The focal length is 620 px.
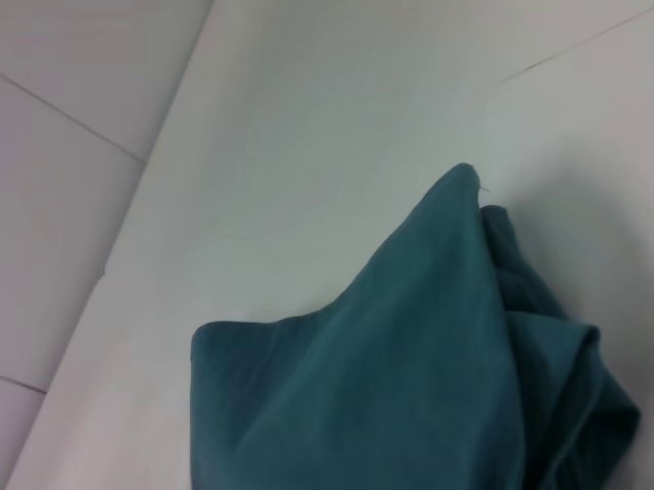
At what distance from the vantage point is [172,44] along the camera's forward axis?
3.679 feet

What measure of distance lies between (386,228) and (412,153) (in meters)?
0.06

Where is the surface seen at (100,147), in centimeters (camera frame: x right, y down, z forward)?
(-37.2, -16.2, 99.9)

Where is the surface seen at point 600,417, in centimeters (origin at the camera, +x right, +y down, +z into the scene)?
(10.6, 6.7, 24.9)

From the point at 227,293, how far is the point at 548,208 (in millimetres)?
330

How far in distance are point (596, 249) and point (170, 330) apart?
17.91 inches

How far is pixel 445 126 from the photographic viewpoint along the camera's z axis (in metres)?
0.43

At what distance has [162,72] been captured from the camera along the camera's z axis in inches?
43.37

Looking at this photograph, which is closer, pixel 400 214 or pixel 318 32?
pixel 400 214

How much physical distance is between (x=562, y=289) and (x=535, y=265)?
0.073 ft

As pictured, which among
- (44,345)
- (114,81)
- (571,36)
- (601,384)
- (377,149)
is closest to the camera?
(601,384)

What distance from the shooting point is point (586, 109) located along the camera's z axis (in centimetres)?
34.1

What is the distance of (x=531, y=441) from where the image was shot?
0.25 metres

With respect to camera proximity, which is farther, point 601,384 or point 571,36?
point 571,36

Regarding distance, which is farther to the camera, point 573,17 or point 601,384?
point 573,17

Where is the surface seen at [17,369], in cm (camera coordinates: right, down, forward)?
(-43.0, 16.5, 85.4)

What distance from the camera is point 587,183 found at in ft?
1.04

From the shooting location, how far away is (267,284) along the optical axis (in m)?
0.52

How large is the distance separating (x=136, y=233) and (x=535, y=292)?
0.70 metres

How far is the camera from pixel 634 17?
1.133ft

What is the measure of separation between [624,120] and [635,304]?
0.10 meters

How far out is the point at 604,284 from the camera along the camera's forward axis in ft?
0.93

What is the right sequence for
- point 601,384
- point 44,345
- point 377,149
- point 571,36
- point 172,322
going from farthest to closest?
point 44,345 → point 172,322 → point 377,149 → point 571,36 → point 601,384
